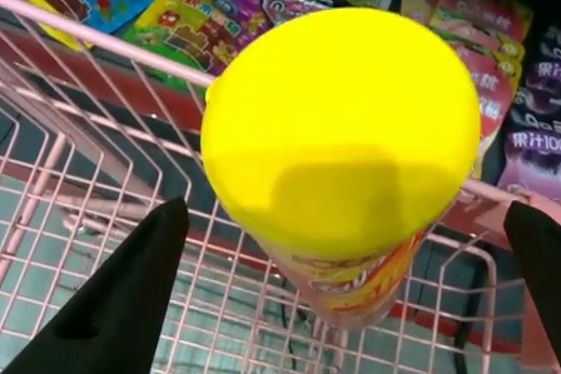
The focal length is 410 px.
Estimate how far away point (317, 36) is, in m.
0.098
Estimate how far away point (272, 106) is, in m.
0.093
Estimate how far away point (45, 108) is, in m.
0.304
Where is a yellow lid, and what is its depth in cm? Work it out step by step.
Location: (328, 173)
Endpoints: (227, 208), (455, 56)
Size in pixels = sqrt((455 - 227)^2 + (208 - 56)^2) = 274 px
Physical size: about 6.3 cm
Distance = focal length * physical size / size in pixels = 410 * 6.3 / 274 = 9.4 cm
